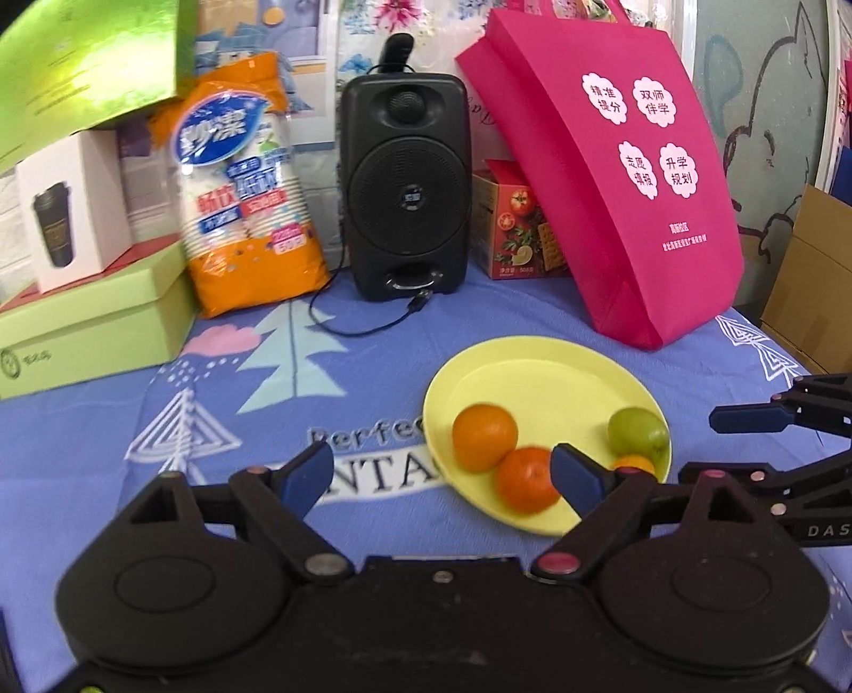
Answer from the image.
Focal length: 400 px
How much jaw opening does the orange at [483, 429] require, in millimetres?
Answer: around 40 mm
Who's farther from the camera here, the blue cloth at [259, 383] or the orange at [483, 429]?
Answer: the blue cloth
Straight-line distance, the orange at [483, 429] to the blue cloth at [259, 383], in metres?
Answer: around 0.187 m
